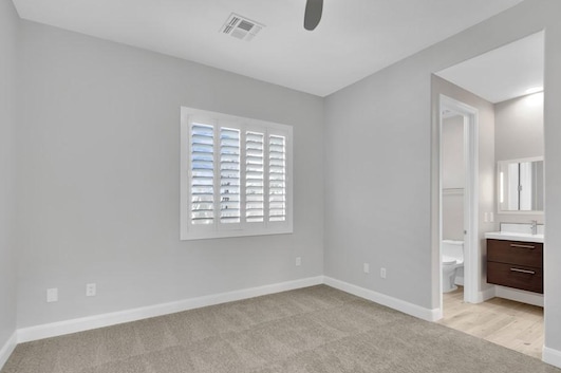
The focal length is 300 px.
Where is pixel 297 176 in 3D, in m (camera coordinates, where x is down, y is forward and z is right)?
(-0.13, 4.25, 0.25)

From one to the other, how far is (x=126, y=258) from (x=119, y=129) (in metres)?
1.28

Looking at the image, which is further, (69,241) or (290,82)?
(290,82)

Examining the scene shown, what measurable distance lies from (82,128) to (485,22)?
3739 mm

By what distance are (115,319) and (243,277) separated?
4.56 feet

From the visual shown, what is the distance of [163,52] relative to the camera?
3.36 m

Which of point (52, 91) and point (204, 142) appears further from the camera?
point (204, 142)

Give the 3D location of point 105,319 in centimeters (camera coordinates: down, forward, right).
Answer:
(128, 293, -167)

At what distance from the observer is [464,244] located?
360 centimetres

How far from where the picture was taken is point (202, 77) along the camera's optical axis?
3.60m

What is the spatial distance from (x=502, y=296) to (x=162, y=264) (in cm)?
416

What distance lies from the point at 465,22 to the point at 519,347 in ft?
9.29

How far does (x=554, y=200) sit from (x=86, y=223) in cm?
393

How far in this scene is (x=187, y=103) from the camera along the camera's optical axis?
3.49m

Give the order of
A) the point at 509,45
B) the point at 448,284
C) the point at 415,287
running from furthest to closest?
the point at 448,284 → the point at 415,287 → the point at 509,45

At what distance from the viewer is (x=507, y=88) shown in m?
3.34

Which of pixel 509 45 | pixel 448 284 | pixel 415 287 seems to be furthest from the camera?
pixel 448 284

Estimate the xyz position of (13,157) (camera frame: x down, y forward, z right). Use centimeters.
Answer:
(-22, 259, -216)

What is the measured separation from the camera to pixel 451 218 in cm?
462

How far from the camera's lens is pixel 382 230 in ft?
11.6

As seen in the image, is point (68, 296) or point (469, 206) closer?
point (68, 296)

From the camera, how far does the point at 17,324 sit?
2.63 meters

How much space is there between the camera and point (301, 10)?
2.57m
